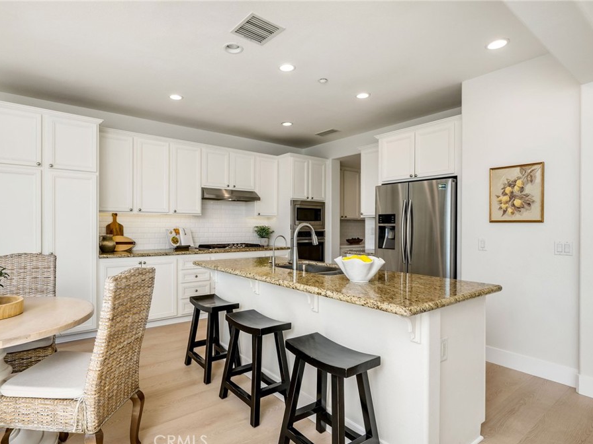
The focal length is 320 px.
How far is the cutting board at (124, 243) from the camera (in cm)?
405.9
